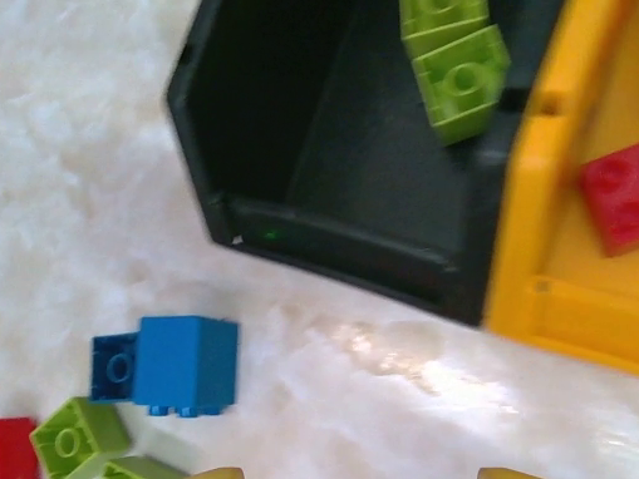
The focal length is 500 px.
Could you tell me whether the blue lego at <177, 364> would fit into a gap 0.021 meters wide? True or false?
=> false
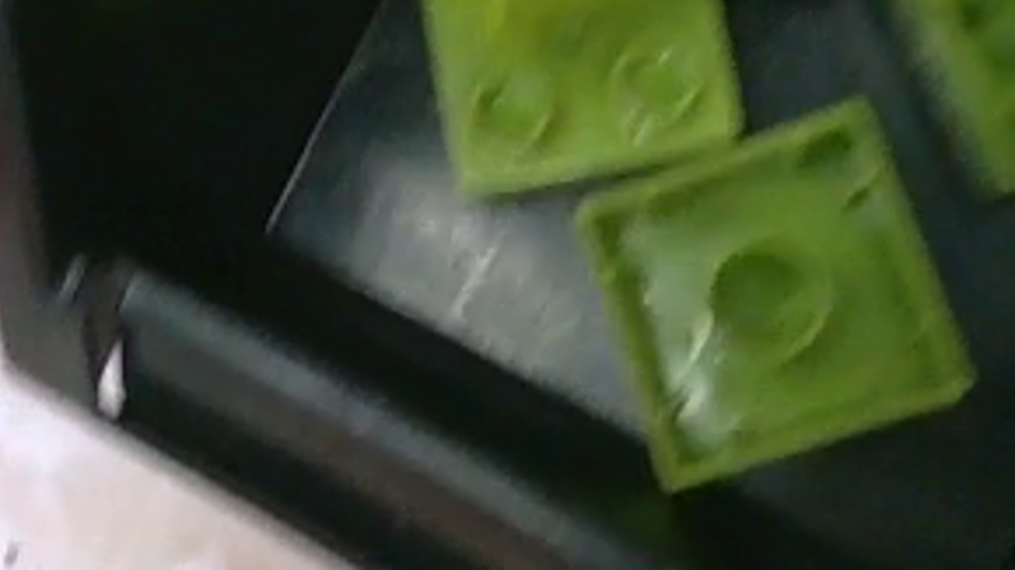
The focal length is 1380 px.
Could you tell me whether the lime green lego at <764, 271> would fit into a gap 0.05 meters wide? True or false?
=> true
